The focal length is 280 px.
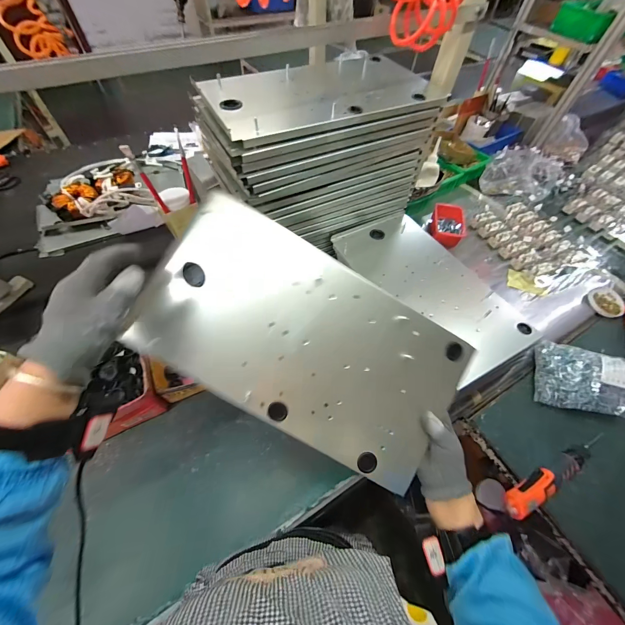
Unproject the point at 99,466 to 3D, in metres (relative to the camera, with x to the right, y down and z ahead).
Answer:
(-0.425, 0.308, 0.555)

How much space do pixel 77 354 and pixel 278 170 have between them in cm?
44.8

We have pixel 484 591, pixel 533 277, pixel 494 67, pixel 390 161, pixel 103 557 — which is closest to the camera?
pixel 484 591

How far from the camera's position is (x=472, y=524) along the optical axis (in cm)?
37.8

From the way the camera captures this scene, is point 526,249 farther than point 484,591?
Yes

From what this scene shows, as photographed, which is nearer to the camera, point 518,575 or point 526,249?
point 518,575

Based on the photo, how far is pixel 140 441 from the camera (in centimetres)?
58.6

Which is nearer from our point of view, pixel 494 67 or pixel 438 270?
pixel 438 270

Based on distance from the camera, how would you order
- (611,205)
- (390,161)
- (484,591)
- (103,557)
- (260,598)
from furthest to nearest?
1. (611,205)
2. (390,161)
3. (103,557)
4. (484,591)
5. (260,598)

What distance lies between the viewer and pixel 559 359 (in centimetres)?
65.9

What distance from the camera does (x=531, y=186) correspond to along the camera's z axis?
103.4cm

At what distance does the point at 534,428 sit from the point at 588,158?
138.5 cm

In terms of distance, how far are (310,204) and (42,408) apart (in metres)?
0.604

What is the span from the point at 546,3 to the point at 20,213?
2082mm

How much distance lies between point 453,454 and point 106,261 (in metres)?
0.523

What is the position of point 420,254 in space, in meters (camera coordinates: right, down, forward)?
(0.289, -0.155, 0.744)

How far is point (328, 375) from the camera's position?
419 millimetres

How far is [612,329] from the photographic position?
2.615 ft

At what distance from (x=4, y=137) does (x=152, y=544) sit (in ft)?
5.422

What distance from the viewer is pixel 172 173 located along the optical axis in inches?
43.00

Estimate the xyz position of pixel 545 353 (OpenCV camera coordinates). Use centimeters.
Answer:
(57.6, 10.0, 68.7)

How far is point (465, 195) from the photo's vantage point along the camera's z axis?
1.133m

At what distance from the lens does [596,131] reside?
1.329 meters
